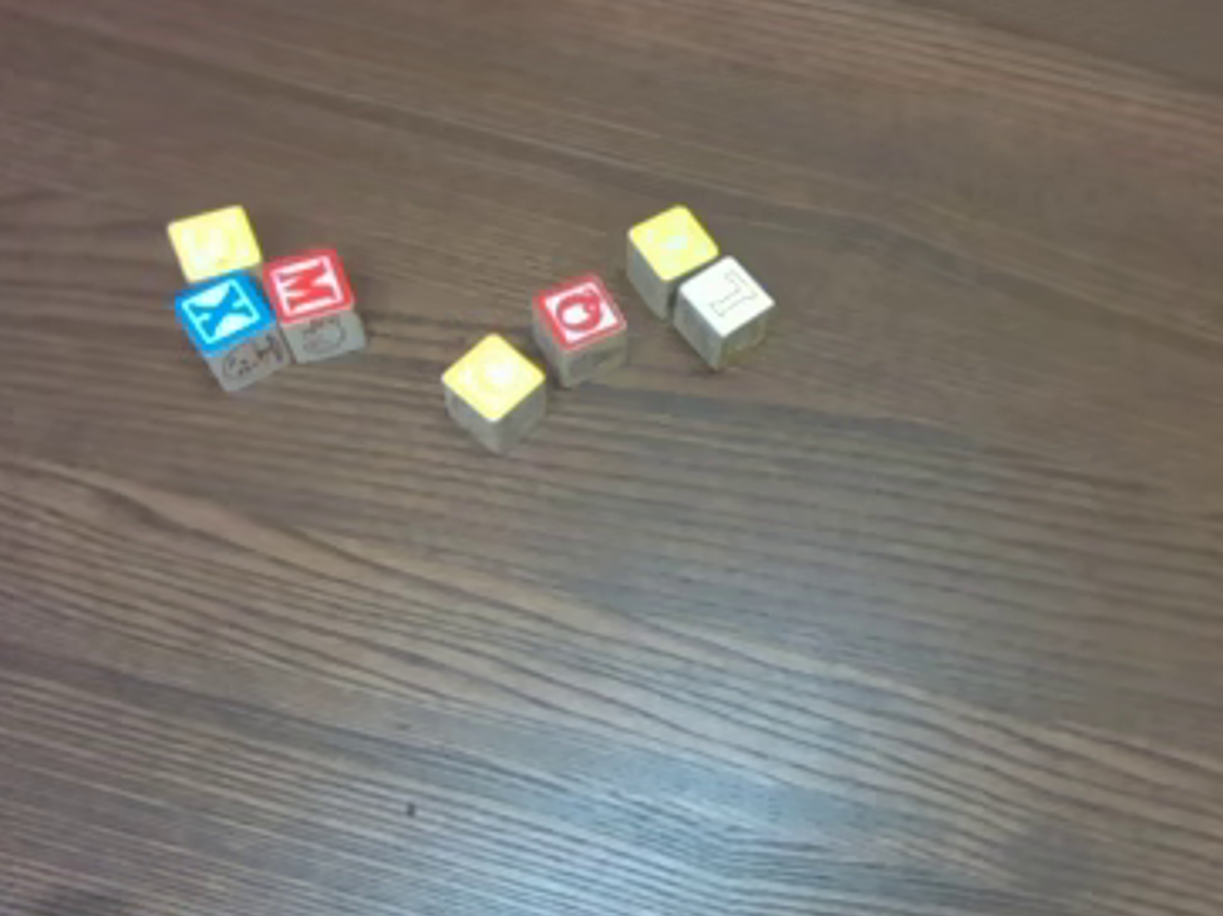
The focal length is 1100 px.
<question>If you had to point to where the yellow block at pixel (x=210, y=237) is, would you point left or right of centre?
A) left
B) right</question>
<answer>A</answer>
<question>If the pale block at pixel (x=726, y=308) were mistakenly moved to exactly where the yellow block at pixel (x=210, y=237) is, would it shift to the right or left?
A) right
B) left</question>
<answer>B</answer>
